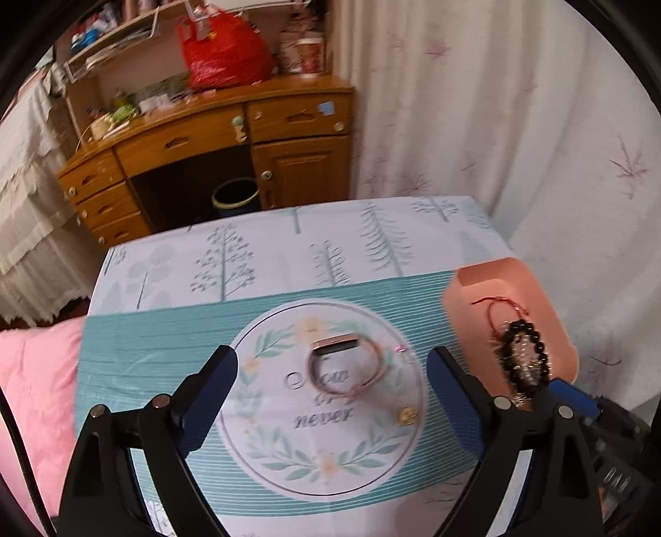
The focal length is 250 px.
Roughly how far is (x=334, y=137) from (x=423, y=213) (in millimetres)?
582

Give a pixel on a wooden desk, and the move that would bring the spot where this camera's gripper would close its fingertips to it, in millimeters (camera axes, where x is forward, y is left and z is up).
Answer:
[215,136], offset (538, 368, 498)

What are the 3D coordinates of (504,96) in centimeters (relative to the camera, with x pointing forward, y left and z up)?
(24.6, -27.6, 28.8)

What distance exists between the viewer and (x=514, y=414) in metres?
0.057

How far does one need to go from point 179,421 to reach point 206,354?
0.194 meters

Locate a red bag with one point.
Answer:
(223, 54)

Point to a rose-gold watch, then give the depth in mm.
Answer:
(347, 364), 235 mm

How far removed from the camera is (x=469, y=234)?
0.342 metres

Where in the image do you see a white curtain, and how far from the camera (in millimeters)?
(516, 123), 267 millimeters

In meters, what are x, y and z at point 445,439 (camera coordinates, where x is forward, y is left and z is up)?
(0.188, -0.110, -0.151)

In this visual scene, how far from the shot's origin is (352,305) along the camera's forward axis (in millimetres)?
272

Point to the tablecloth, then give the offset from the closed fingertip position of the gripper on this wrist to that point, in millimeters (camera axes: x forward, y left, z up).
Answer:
(247, 264), offset (171, 100, 54)

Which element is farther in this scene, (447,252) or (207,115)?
(207,115)

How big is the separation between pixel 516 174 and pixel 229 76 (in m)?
0.909

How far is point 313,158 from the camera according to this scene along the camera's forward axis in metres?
0.827

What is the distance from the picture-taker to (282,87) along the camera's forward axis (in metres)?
0.637

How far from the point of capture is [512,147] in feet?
0.986

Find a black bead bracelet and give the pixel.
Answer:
(528,355)

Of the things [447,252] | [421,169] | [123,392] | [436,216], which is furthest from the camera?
[421,169]

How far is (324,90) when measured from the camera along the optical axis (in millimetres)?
631

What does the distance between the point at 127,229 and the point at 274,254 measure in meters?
0.963

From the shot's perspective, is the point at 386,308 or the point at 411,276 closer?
the point at 386,308

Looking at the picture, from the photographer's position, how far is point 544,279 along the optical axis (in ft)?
0.896
